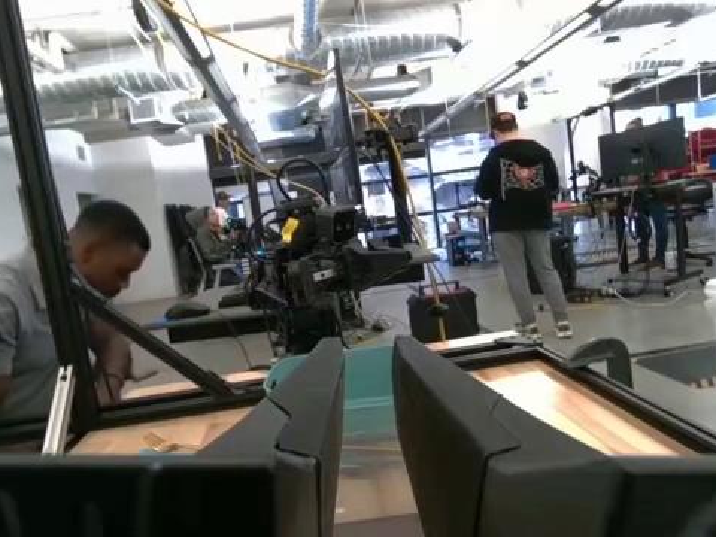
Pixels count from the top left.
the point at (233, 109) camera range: 4096 millimeters.
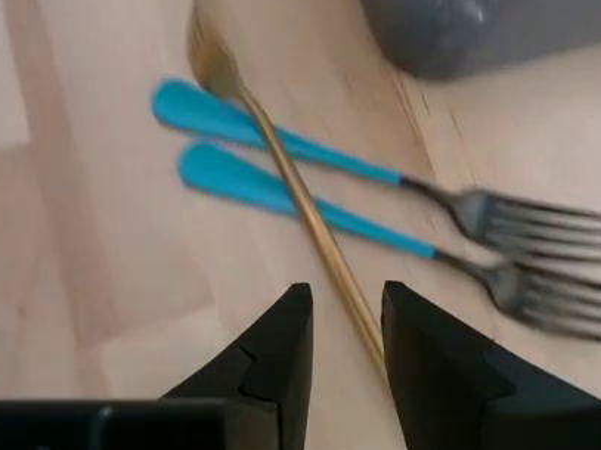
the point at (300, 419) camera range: 80 millimeters.
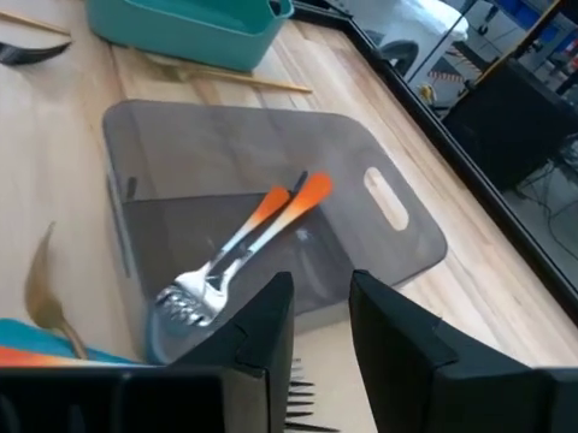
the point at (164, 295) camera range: 243 millimeters.
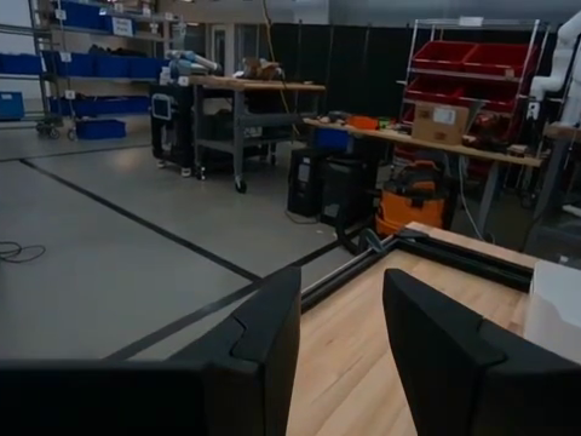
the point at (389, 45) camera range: 4447 millimeters.
